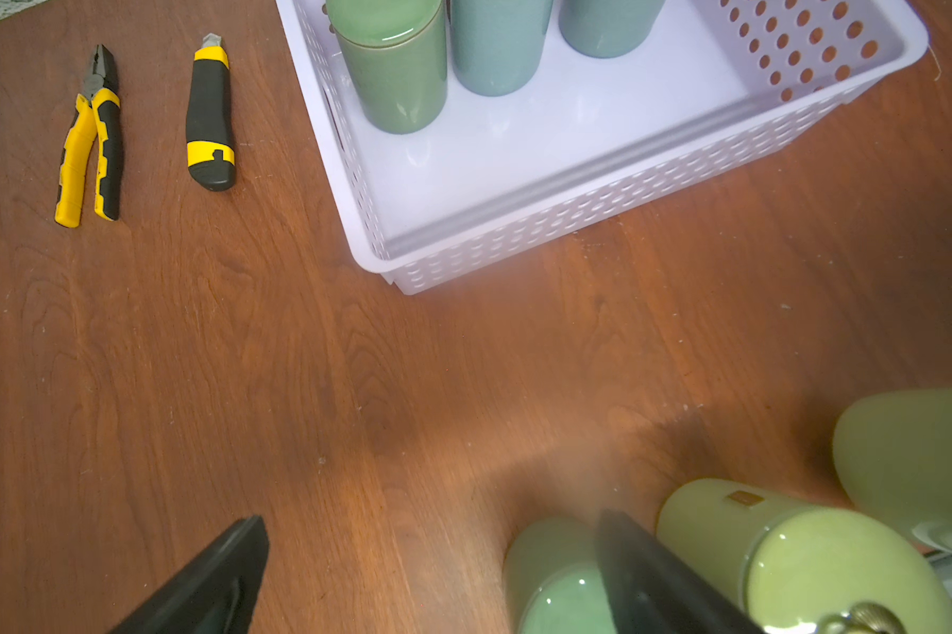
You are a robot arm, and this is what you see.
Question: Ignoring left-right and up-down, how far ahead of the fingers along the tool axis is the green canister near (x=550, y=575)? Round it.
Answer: Still 0.04 m.

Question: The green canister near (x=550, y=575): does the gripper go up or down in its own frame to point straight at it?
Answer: It's down.

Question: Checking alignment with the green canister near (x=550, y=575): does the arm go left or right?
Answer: Right.

